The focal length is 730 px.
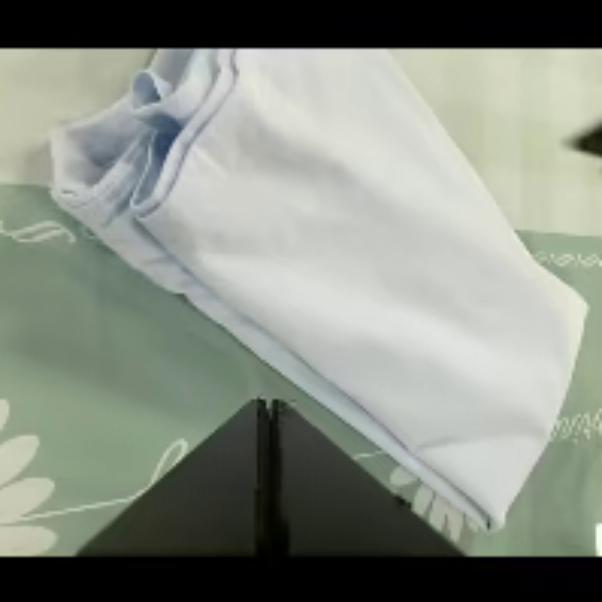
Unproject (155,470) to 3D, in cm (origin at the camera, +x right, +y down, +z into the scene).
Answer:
(-6.5, 7.6, 32.1)

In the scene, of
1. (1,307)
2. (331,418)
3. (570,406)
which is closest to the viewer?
(1,307)

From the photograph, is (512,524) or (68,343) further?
(512,524)

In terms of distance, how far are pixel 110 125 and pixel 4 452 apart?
141mm

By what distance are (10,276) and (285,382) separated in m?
0.146

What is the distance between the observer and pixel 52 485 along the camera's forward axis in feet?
0.955

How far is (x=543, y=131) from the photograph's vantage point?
1.708 feet

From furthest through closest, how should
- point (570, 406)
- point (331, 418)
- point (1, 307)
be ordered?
point (570, 406), point (331, 418), point (1, 307)

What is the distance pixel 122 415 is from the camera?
31.2 cm

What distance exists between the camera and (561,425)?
521mm

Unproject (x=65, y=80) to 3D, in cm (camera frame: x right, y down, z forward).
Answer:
(-9.9, -9.2, 30.3)

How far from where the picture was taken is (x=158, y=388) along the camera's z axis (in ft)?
1.063

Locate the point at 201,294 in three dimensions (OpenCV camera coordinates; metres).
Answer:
(-0.045, -0.003, 0.329)

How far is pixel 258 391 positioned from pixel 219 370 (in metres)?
0.025

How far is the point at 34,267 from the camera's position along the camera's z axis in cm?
29.1

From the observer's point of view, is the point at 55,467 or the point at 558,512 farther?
the point at 558,512

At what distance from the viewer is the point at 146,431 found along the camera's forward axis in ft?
1.047

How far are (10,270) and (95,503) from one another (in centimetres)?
10.3

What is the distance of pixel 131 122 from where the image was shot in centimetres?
31.1

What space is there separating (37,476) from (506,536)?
31.8cm

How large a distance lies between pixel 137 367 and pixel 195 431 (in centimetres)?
4.2

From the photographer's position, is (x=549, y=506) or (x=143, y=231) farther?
(x=549, y=506)

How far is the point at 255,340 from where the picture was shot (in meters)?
0.344
